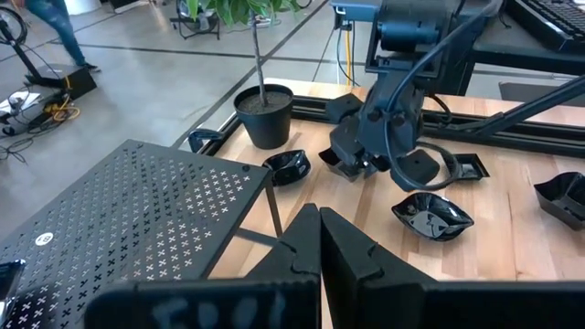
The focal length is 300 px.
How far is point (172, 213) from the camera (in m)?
0.313
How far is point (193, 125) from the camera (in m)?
2.265
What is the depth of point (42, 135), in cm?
236.6
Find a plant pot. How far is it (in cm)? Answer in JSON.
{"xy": [265, 120], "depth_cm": 56.2}
